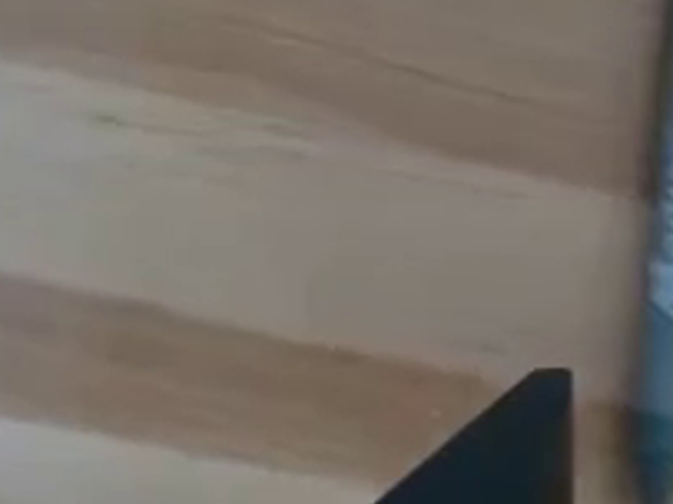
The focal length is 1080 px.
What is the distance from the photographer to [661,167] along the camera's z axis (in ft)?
0.444

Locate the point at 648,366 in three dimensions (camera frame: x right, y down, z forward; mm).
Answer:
(40, 15, 136)

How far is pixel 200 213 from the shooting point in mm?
144

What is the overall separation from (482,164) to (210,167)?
3.4 centimetres

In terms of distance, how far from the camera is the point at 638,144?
0.136 metres

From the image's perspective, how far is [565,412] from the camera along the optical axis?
0.092 m

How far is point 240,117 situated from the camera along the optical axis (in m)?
0.142

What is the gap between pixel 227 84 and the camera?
0.466 ft

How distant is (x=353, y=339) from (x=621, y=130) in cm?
4.4

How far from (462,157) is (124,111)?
4.2 cm

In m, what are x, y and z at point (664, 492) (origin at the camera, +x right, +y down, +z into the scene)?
(0.043, 0.032, 0.137)

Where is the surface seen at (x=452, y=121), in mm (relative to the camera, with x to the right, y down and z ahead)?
(15, -17, 139)

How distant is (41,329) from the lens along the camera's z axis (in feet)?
0.483

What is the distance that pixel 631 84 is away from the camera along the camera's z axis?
0.135 meters

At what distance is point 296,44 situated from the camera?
14.1 centimetres

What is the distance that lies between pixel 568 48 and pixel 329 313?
46mm
